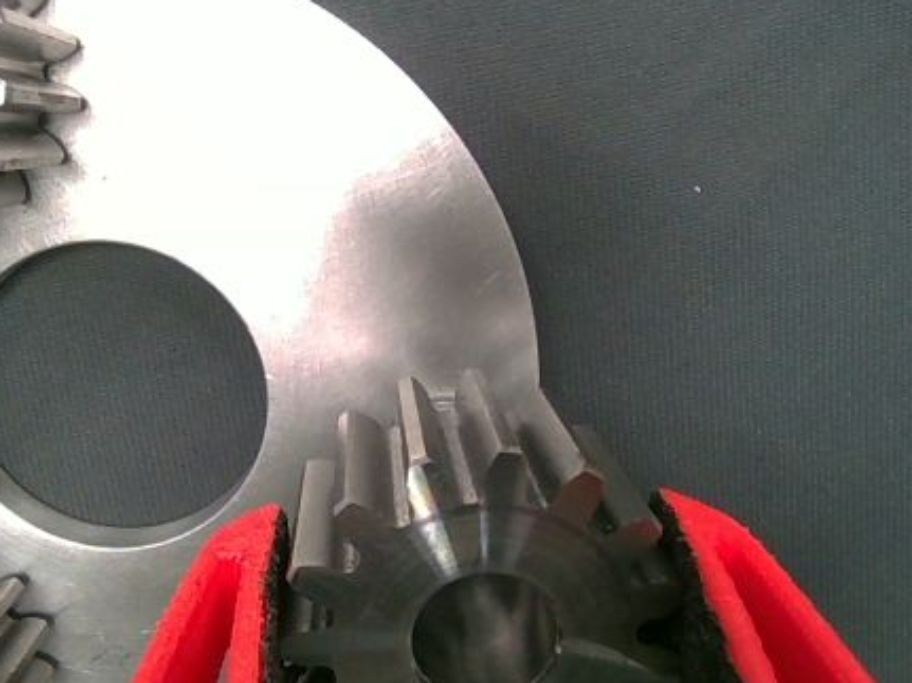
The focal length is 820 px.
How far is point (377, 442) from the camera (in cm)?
10.0
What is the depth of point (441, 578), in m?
0.082
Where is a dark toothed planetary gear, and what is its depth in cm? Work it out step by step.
Pixel: (481, 574)
Edge pixels: (293, 561), (654, 618)
Size in pixels = √((654 - 293)² + (618 - 561)²) = 365 px
Actual size ≈ 3.8 cm
Depth = focal length · actual size / size in pixels = 820 · 3.8 / 365 = 8.5 cm
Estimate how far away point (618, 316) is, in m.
0.139
